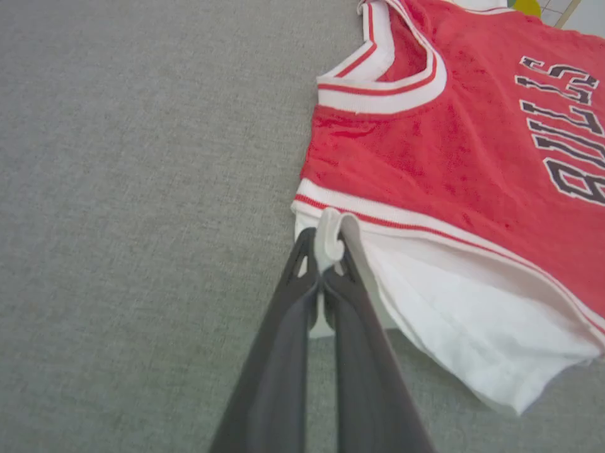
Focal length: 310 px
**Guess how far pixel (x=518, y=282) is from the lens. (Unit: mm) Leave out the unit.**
144

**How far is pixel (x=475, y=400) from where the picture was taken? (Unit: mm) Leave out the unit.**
127

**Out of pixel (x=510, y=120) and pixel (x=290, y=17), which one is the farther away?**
pixel (x=290, y=17)

